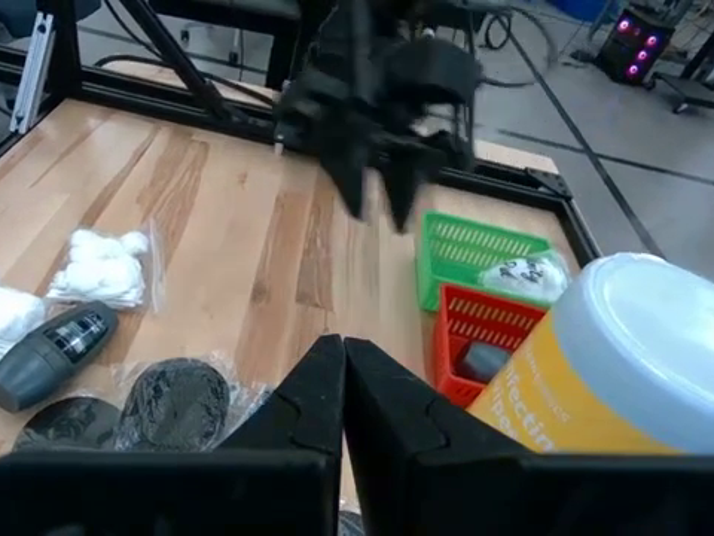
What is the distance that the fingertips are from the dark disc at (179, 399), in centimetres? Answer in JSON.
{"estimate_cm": 28.4}

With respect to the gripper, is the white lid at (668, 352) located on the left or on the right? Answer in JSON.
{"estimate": "right"}

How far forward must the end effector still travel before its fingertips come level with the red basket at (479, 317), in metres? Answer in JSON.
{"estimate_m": 0.330}

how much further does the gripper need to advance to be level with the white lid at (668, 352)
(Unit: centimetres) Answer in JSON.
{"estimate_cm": 9.0}

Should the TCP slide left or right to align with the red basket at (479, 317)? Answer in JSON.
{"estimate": "right"}

